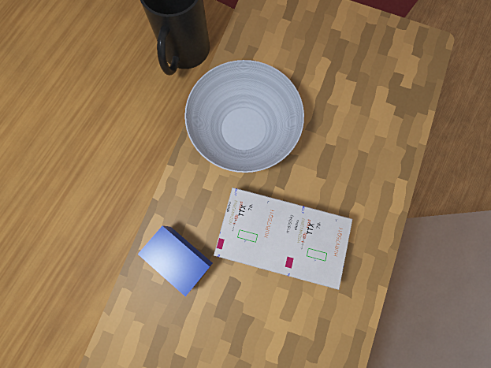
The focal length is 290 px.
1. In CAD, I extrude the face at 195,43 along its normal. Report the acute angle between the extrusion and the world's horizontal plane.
0°
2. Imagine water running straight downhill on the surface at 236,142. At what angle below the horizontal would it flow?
0°
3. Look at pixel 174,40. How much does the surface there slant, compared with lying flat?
90°
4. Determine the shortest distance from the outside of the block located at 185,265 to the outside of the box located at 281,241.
12 mm
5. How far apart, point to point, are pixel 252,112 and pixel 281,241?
181 mm
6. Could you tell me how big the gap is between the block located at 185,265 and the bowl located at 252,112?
92 mm
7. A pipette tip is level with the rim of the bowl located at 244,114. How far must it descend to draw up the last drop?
50 mm
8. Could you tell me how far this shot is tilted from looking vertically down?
10°
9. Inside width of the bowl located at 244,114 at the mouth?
140 mm
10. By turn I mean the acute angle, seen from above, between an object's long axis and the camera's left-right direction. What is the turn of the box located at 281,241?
15°
